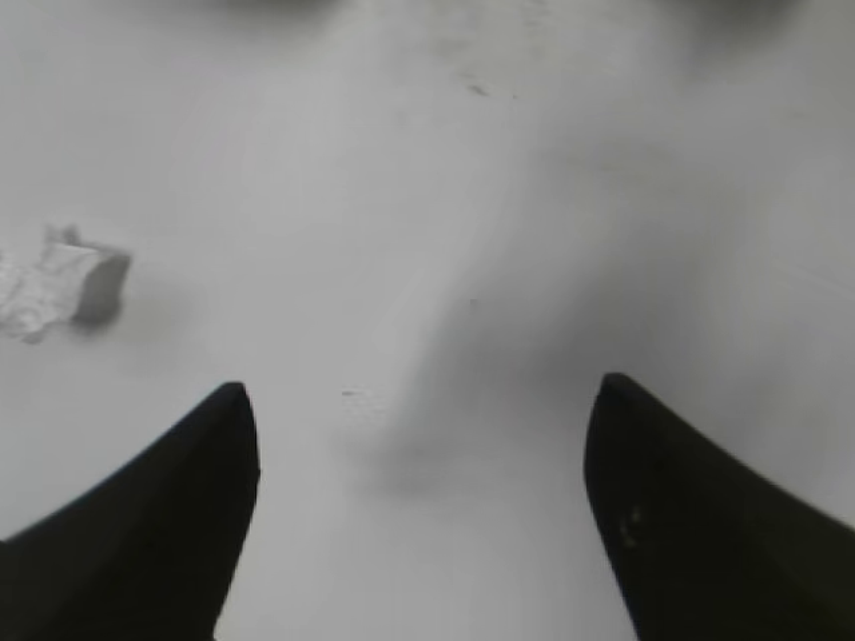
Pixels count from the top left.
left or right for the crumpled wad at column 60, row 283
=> left
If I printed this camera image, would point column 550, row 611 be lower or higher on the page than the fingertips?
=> lower
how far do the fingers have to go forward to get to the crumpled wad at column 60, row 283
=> 13.4cm
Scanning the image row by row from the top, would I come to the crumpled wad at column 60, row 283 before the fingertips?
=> yes
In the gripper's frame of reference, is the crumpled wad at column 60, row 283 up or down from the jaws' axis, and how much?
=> down by 2.6cm
